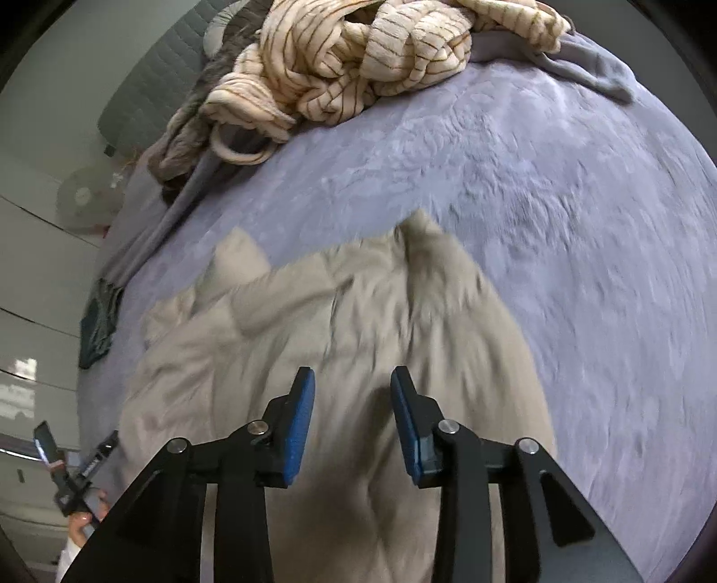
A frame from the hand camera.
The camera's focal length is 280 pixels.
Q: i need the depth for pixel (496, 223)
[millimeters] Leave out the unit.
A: 188
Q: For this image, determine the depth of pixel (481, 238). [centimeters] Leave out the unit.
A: 18.9
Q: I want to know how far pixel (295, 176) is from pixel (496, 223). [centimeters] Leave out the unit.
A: 25.3
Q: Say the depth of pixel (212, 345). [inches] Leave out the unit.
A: 7.9
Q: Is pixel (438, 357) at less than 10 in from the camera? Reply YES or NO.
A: YES
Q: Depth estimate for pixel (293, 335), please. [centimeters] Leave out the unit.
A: 16.1
